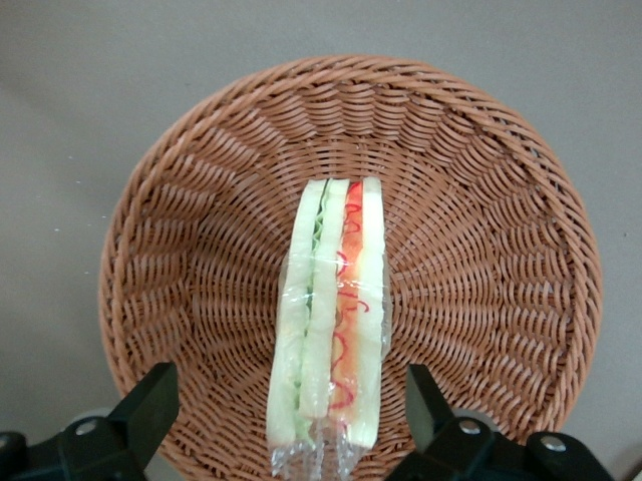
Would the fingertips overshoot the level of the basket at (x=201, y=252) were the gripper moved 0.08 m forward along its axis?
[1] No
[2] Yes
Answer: 1
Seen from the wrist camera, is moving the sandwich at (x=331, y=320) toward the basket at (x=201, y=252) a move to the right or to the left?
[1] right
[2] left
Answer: 2
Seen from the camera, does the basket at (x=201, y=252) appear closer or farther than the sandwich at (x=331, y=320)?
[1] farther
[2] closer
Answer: 1
